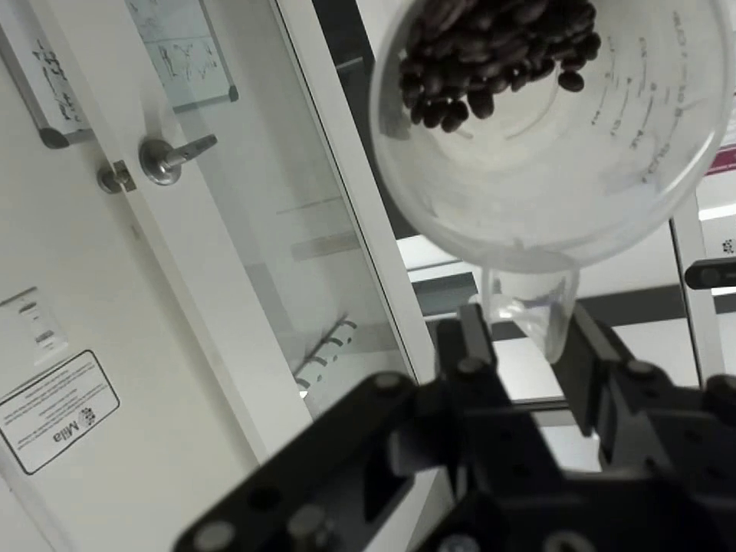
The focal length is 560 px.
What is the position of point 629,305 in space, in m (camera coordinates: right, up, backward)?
(1.442, -0.163, -3.003)

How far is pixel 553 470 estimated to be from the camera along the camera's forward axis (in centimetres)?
8.5

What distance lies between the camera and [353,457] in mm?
98

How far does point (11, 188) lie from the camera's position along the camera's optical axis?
1.407 metres

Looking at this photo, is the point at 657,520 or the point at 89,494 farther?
the point at 89,494

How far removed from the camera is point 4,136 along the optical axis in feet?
4.557

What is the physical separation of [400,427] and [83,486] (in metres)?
1.709

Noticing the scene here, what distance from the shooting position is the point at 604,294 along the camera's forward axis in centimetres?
307.6

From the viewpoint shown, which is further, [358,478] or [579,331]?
[579,331]

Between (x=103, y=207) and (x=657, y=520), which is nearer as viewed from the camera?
(x=657, y=520)

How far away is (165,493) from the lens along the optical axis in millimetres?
1780

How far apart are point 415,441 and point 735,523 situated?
0.204 ft

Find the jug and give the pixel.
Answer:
(575, 185)

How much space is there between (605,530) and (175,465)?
1934 millimetres

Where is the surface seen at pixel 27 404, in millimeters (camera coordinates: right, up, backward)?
(-831, -316, -1457)

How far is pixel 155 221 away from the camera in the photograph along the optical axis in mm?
1684

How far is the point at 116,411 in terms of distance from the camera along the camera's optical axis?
1.674 m

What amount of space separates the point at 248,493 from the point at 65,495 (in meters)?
1.689
